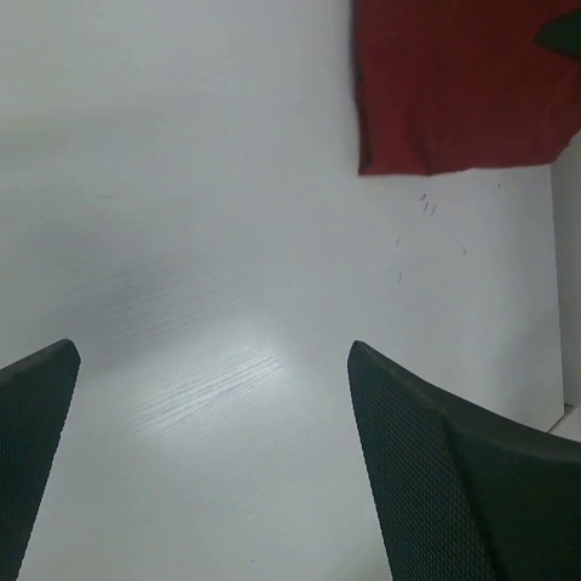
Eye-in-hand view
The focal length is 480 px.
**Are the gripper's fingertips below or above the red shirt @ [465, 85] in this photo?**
below

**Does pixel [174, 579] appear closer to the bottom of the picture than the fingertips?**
yes

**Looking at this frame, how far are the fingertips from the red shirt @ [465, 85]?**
35.9cm

